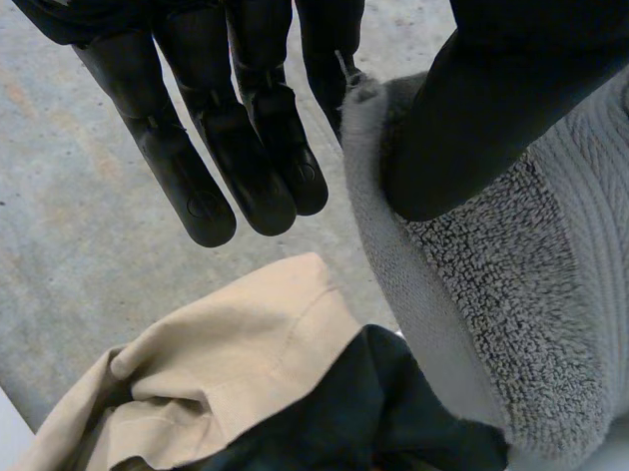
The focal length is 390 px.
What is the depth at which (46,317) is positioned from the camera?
529mm

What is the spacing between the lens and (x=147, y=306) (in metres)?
0.549

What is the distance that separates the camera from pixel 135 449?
0.200 meters

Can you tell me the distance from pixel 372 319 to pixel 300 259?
0.358 metres

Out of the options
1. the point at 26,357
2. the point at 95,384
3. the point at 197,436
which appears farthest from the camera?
the point at 26,357

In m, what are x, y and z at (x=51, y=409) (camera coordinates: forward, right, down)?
(0.520, -0.354, 0.234)

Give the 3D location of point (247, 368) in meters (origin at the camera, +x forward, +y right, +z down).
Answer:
(0.230, -0.040, 0.079)

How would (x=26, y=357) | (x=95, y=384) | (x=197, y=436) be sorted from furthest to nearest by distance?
(x=26, y=357)
(x=95, y=384)
(x=197, y=436)

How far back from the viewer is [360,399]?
22.6 centimetres

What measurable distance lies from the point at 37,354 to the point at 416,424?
0.525m

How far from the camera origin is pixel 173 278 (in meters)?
0.557

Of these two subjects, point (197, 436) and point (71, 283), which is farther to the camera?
point (71, 283)

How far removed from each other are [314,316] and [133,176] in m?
0.437

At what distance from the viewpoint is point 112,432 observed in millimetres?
224

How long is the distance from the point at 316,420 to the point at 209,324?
0.317 ft

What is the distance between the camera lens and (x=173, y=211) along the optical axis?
56.5 centimetres

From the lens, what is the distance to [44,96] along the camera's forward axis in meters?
0.552

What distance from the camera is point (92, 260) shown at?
544 millimetres

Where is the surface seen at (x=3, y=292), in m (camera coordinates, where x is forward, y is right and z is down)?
(0.524, -0.419, 0.077)

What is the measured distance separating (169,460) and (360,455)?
0.104 meters

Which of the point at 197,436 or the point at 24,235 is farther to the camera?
the point at 24,235

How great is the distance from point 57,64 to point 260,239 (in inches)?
15.04
